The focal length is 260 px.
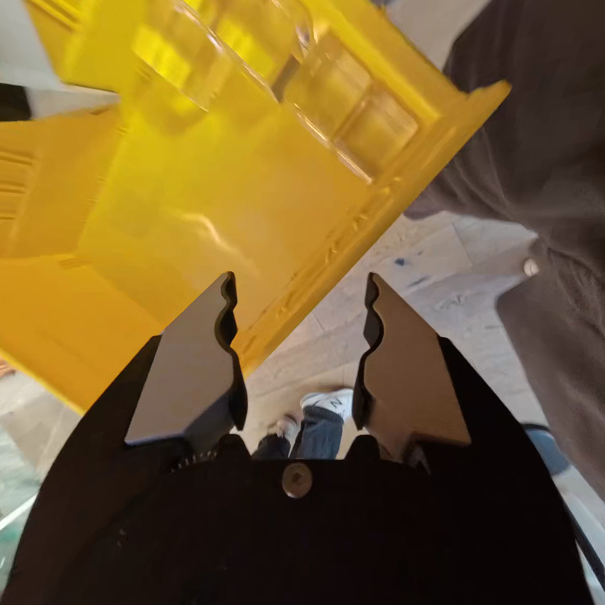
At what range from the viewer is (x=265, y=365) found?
127.2 centimetres

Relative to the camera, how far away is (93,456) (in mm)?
57

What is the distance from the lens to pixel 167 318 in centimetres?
26.2

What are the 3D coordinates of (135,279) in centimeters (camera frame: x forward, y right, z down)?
(25.6, -16.5, -2.2)

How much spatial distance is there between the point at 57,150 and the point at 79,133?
0.02 meters

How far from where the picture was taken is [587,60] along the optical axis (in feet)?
0.36

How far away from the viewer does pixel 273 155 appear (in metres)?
0.19

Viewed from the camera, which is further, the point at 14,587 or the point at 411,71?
the point at 411,71

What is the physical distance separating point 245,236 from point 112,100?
13.1 centimetres

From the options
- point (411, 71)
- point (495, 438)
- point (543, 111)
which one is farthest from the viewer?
point (543, 111)

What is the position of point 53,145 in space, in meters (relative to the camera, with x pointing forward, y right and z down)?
(0.185, -0.178, -0.112)

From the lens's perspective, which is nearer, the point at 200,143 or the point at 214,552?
the point at 214,552

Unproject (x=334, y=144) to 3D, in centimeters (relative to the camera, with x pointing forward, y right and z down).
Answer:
(17.7, 2.2, -10.8)

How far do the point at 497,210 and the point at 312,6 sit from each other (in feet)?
0.68

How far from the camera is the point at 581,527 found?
0.90 meters

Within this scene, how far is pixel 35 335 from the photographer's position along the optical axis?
18.7cm

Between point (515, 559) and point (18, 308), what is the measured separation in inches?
11.50

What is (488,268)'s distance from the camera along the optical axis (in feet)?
2.87

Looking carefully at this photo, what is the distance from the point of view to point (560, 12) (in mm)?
119

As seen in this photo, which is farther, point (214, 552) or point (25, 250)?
point (25, 250)

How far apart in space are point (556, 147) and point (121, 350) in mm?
330

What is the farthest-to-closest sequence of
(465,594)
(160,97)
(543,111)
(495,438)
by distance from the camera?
1. (160,97)
2. (543,111)
3. (495,438)
4. (465,594)

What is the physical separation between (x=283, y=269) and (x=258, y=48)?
140 mm
